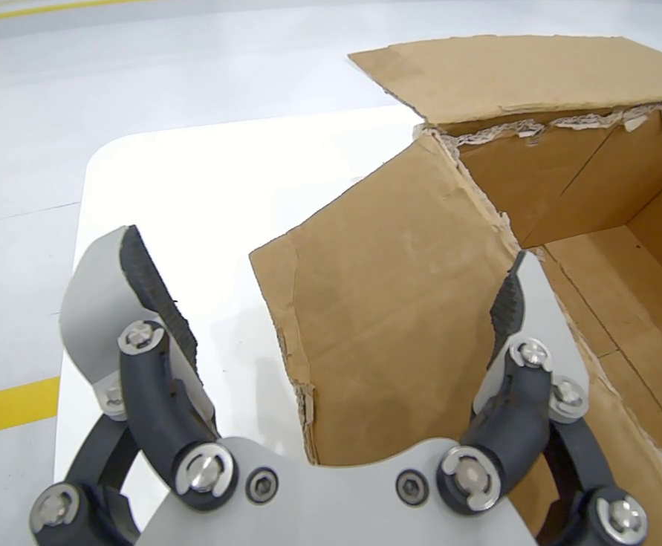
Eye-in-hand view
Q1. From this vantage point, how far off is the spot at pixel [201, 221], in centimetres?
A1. I'd say 32.4 cm.

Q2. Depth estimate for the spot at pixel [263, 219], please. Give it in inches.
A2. Roughly 13.1 in.

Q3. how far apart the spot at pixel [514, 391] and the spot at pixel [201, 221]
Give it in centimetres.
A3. Roughly 30.1 cm.

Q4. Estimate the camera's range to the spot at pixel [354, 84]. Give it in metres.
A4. Estimated at 1.606 m.

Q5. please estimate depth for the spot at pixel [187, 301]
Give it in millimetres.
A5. That's 283 mm.

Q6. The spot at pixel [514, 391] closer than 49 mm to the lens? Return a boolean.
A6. false

